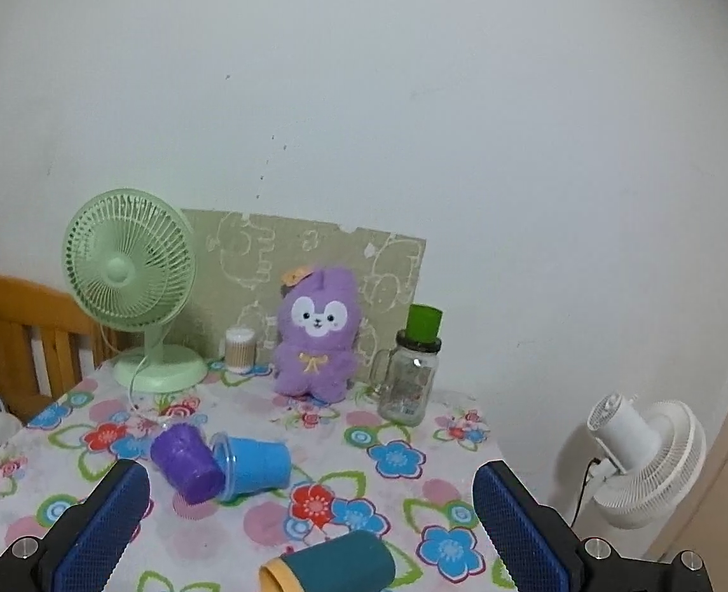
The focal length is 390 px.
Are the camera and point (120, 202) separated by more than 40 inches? No
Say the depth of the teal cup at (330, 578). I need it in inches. 9.8 inches
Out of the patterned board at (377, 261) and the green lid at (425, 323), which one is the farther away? The patterned board
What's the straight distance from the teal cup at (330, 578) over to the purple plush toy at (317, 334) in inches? 16.1 inches
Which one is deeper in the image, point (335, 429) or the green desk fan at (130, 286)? Point (335, 429)
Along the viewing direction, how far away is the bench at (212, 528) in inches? 12.8 inches
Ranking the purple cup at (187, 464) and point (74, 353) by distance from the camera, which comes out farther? Point (74, 353)
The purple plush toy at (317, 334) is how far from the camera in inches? 24.5 inches
